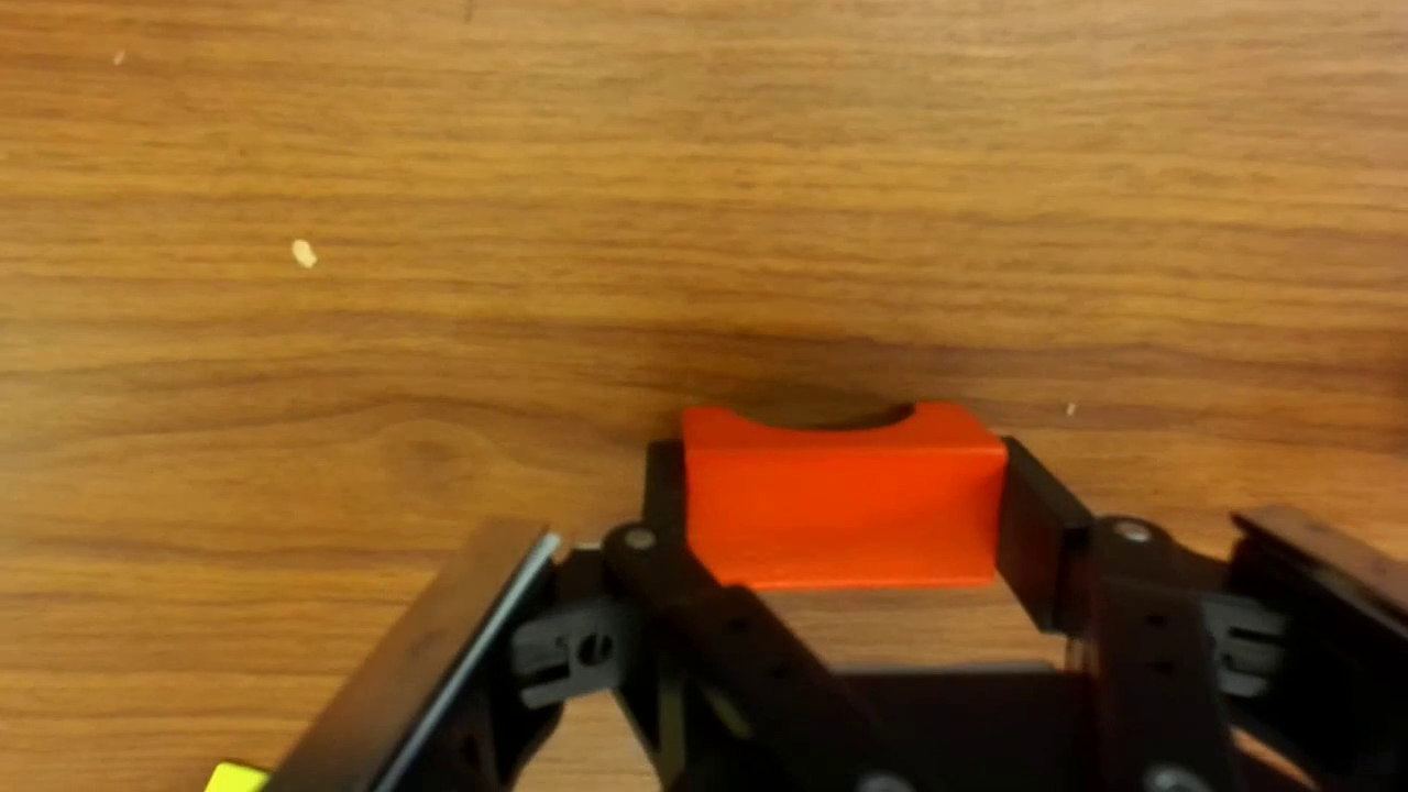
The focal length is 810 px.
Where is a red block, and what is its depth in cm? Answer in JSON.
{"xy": [845, 513], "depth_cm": 15.2}
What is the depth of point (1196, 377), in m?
0.18
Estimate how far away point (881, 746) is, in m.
0.07
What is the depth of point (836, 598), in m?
0.20
